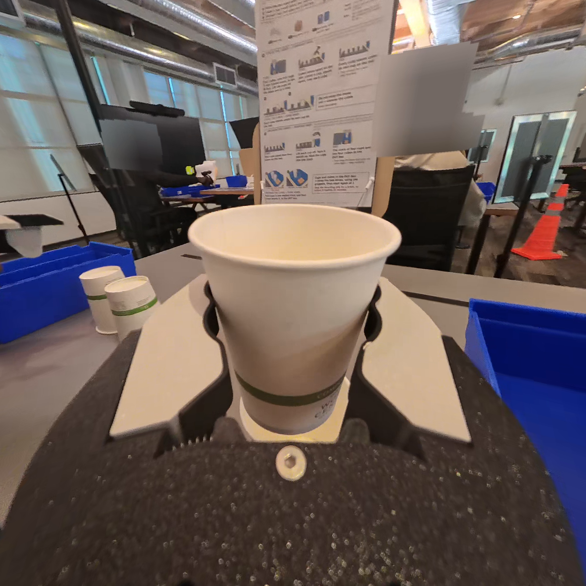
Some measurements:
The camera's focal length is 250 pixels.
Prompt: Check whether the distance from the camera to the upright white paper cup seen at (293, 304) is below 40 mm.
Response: No

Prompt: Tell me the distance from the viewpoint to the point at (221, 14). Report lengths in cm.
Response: Depth: 362.3 cm.

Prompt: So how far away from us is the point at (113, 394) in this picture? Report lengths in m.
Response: 0.065 m or so.

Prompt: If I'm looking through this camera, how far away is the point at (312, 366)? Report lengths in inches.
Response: I'd estimate 4.1 in.

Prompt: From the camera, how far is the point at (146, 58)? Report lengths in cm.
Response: The point at (146, 58) sits about 406.5 cm away.

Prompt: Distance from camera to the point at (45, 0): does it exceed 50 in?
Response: Yes

